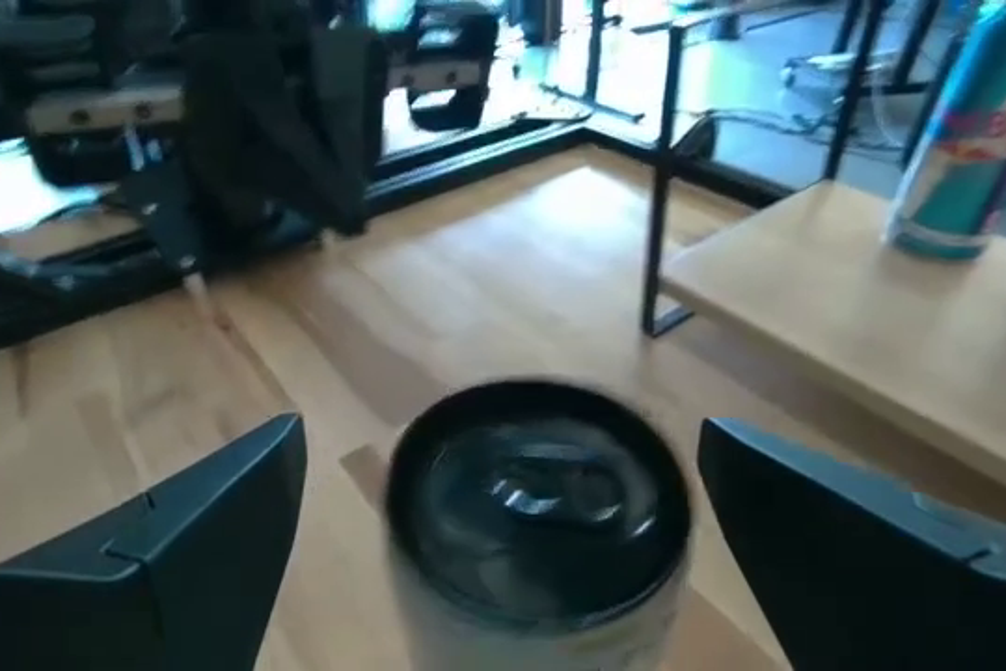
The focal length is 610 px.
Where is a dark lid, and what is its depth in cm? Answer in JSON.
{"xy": [537, 496], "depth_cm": 10.2}
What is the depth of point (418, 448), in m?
0.112
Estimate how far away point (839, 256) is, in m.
0.365
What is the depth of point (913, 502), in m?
0.071
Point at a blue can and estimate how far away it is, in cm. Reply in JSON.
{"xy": [980, 148], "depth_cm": 31.3}
